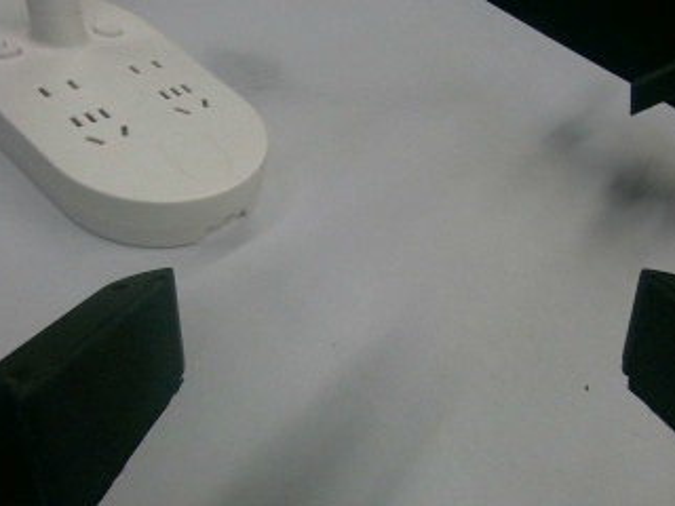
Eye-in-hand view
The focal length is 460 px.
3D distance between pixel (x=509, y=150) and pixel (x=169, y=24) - 0.264 m
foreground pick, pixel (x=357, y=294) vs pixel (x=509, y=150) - Pixel (x=357, y=294)
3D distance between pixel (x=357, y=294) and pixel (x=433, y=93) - 0.217 m
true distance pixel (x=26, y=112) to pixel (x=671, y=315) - 0.239 m
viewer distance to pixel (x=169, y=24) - 0.328 m
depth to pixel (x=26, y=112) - 0.201 m
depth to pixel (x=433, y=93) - 0.367 m
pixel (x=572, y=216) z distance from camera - 0.313 m
